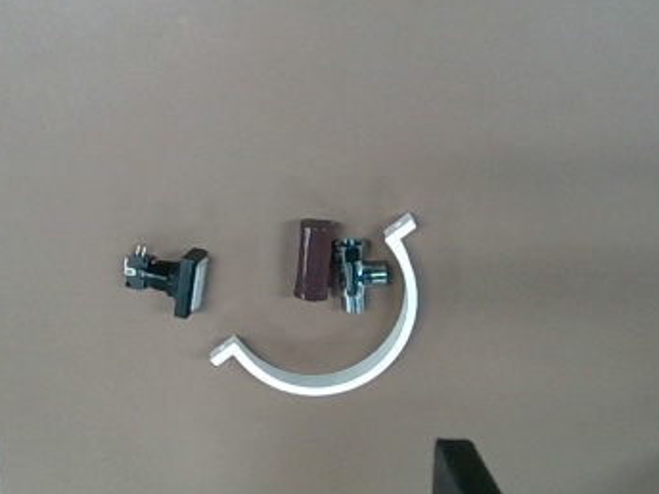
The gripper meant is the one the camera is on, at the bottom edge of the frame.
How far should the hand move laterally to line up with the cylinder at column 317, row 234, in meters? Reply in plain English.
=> The lateral move that lines the hand up with the cylinder at column 317, row 234 is 0.053 meters to the right.
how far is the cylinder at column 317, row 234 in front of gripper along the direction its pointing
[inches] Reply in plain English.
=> To be level with the cylinder at column 317, row 234, the gripper must still advance 16.1 inches.
